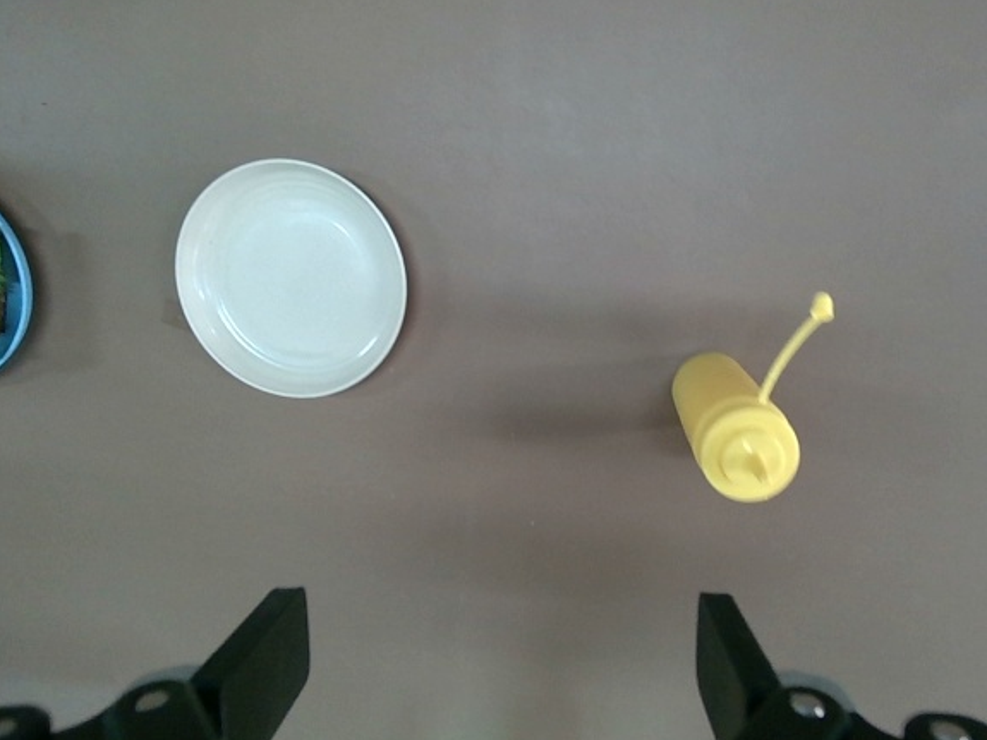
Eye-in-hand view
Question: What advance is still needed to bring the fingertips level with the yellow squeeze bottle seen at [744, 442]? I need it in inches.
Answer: 9.6 in forward.

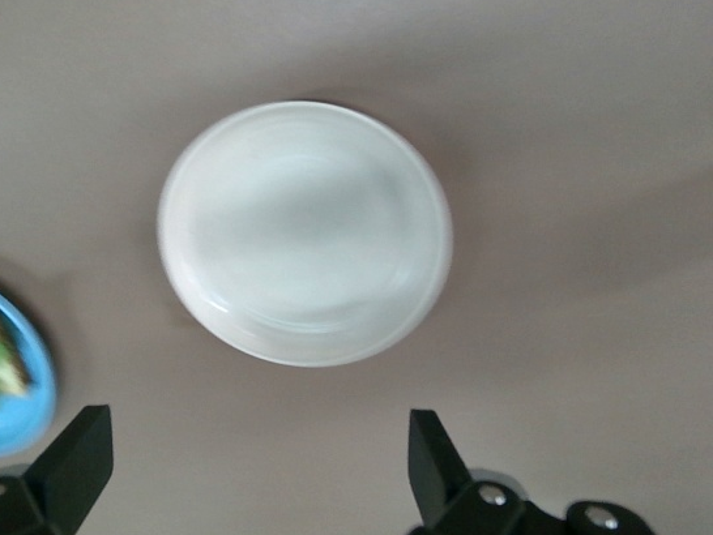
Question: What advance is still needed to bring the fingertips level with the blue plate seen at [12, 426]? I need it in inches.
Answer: 11.1 in forward.

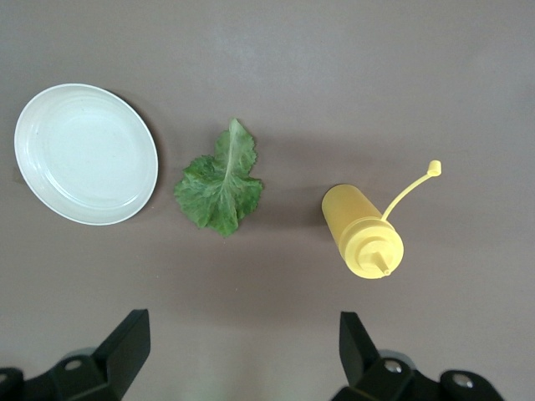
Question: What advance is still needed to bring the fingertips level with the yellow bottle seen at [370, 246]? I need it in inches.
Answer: 6.3 in forward.

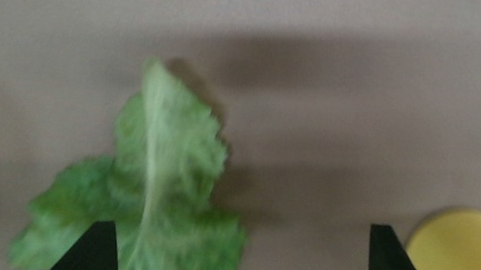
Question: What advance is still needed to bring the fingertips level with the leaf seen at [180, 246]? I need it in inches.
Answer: 2.5 in forward.

